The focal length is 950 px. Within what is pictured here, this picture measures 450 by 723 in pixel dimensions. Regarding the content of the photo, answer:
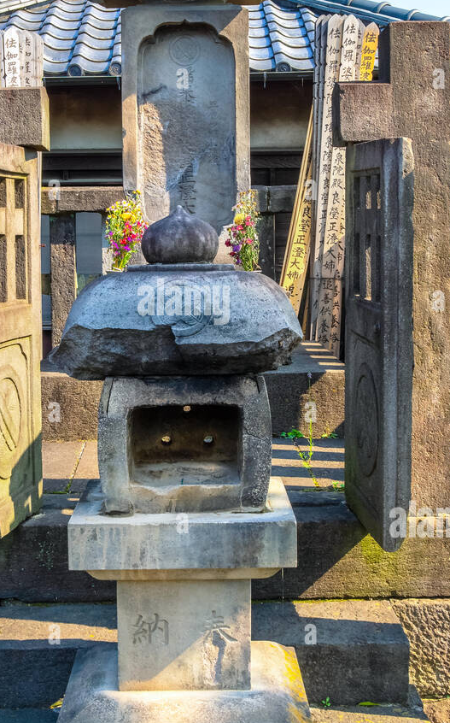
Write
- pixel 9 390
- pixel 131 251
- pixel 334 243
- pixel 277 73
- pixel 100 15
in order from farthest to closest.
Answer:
pixel 100 15 > pixel 277 73 > pixel 334 243 > pixel 131 251 > pixel 9 390

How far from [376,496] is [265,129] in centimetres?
609

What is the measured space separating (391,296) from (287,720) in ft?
5.54

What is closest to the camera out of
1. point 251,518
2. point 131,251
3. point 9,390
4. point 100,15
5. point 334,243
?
point 251,518

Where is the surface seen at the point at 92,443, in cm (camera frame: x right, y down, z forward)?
(-91, 56, 650)

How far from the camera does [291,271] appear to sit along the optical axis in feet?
25.8

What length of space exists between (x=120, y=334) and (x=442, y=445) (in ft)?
6.86

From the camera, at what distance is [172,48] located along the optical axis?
6278 millimetres

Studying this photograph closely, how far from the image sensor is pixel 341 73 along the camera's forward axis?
302 inches

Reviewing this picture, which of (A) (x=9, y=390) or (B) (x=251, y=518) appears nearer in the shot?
(B) (x=251, y=518)

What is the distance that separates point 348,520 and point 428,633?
0.63 meters

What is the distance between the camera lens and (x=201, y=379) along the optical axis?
10.7 feet

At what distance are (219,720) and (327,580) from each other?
1313 millimetres

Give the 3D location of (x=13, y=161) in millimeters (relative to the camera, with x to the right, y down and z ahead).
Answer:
(-1002, -948, 4458)

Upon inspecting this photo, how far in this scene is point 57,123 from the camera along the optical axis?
9451 mm

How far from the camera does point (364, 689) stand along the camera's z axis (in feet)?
13.2

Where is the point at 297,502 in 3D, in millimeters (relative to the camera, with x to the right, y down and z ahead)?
(363, 709, 4821)

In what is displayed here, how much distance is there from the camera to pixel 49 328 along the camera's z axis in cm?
985

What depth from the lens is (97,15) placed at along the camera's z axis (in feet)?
35.5

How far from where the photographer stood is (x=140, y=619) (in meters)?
3.37

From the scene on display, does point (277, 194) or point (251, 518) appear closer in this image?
point (251, 518)

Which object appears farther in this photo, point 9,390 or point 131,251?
point 131,251

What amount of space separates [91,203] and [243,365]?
4.06m
